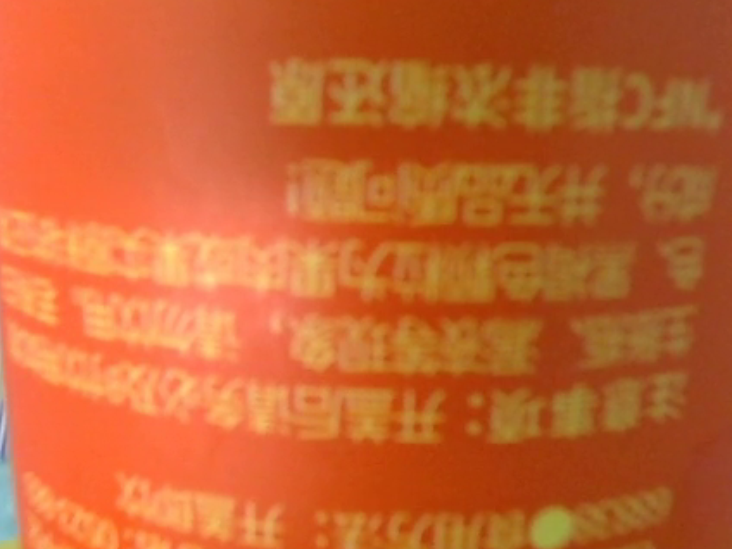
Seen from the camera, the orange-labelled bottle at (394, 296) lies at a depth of 4.4 centimetres.
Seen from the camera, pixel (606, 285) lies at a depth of 4.6 centimetres.
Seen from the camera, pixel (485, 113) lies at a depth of 4.3 centimetres.
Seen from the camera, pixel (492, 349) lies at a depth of 4.5 centimetres.
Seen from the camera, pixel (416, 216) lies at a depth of 4.4 centimetres.
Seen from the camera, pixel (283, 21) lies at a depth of 4.2 centimetres.
